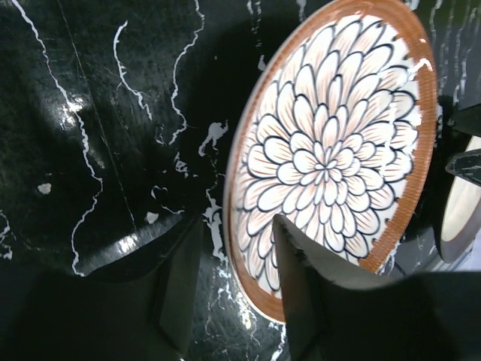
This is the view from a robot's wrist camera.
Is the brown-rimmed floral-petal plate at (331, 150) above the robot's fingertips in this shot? Yep.
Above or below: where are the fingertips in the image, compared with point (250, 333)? The fingertips appear above point (250, 333) in the image.
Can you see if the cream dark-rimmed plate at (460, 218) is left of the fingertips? nope
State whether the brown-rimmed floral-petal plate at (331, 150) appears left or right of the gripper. Right, no doubt.
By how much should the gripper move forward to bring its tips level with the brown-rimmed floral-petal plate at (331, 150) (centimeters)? Around 6.9 cm forward.
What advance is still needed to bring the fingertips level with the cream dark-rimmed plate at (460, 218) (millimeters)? Approx. 151 mm.
